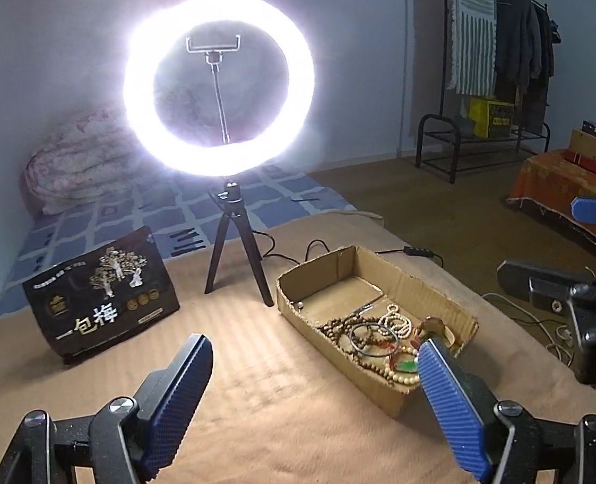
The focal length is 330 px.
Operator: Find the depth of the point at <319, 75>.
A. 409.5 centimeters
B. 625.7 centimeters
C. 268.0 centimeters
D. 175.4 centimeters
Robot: D
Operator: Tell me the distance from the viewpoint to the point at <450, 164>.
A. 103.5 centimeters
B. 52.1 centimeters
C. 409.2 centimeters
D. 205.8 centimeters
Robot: D
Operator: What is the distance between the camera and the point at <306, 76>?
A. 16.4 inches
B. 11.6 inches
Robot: A
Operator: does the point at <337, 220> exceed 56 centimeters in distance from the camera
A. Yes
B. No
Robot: A
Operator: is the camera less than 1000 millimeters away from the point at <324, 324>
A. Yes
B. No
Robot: A
